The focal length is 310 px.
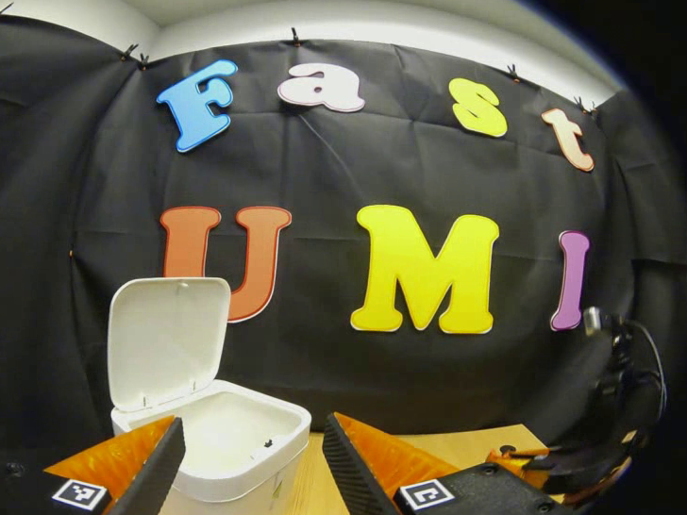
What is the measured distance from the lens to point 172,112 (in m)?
0.715

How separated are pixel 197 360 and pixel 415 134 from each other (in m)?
0.766

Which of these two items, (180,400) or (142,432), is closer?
(142,432)

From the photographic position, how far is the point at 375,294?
636 mm

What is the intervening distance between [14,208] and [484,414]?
1.379m

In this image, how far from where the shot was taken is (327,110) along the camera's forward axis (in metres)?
0.727

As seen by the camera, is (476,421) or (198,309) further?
(476,421)

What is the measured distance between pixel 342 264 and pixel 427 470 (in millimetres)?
569

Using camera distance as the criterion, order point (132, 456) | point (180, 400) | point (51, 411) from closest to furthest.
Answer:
point (132, 456) → point (180, 400) → point (51, 411)

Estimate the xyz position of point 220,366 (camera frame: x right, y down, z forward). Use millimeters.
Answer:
(-271, 280, 597)

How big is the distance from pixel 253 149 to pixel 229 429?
71.2cm

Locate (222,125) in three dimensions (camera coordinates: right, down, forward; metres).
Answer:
(-0.302, -0.427, 0.716)

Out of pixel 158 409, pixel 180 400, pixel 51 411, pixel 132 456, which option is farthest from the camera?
pixel 51 411

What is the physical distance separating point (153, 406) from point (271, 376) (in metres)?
0.343

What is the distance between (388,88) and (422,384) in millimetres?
895

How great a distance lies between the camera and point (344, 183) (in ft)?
2.248

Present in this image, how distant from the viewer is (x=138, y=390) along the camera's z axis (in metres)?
0.270

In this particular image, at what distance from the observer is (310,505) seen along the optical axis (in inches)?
14.74

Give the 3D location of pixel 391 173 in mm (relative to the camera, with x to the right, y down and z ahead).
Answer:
(122, -228, 696)

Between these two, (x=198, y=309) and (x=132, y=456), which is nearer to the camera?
(x=132, y=456)

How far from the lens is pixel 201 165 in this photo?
693mm

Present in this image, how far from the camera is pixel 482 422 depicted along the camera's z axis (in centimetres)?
66.1

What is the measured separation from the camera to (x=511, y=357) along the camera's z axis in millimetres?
638
